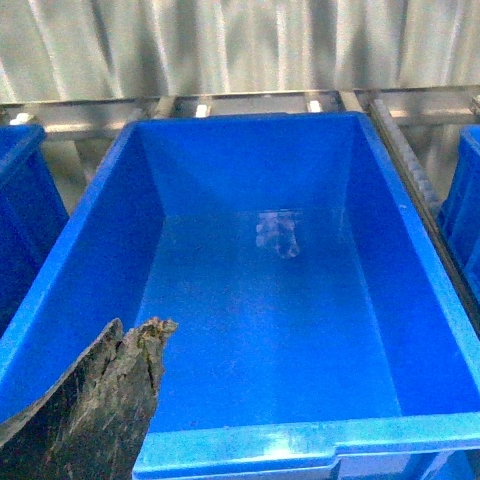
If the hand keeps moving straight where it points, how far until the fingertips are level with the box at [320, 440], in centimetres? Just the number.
6.9
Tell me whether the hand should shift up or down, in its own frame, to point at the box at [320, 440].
down
